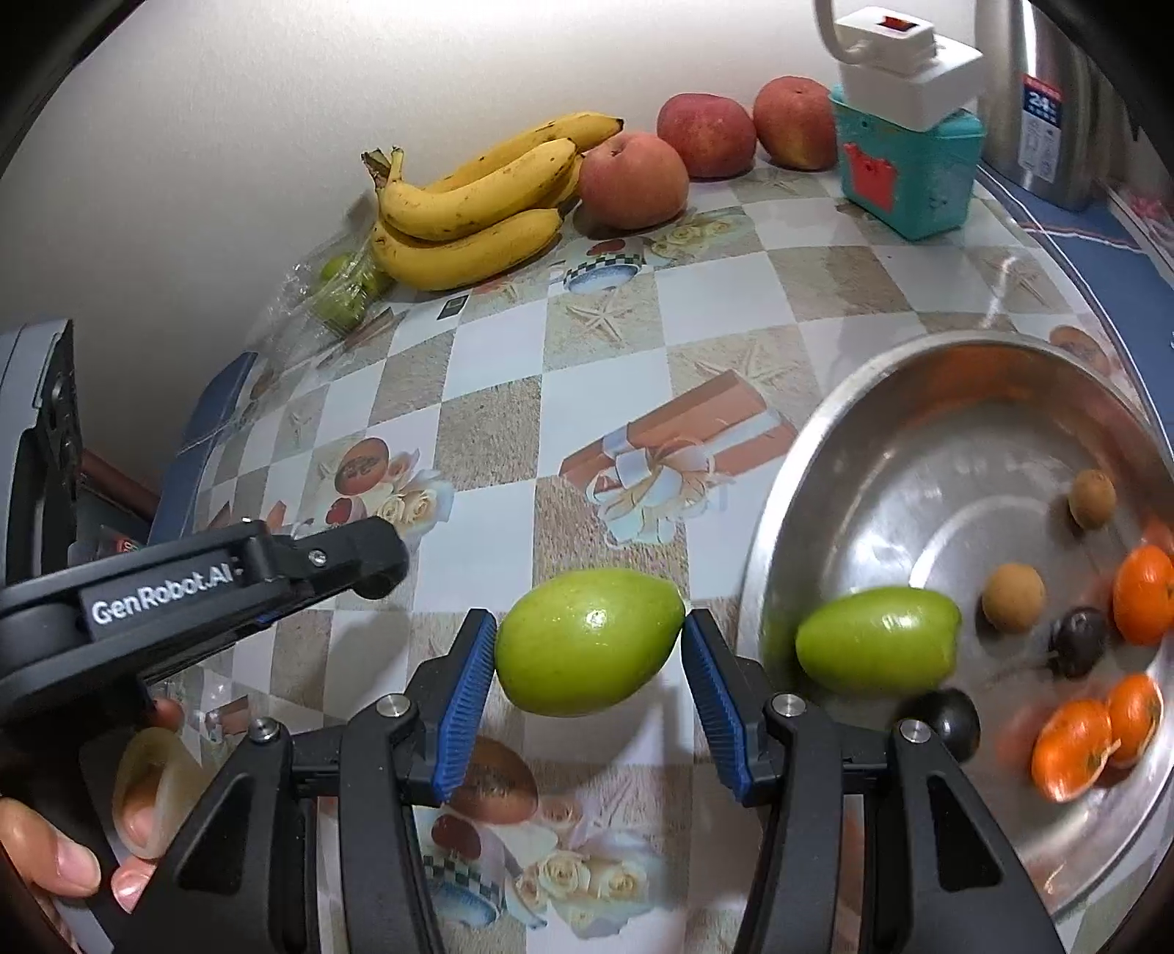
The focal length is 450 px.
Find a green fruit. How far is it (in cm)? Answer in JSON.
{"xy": [591, 650], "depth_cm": 10.5}
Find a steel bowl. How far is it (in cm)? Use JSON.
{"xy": [866, 441], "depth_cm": 14.1}
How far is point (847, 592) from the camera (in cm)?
13.9
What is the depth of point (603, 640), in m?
0.105
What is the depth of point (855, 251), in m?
0.192
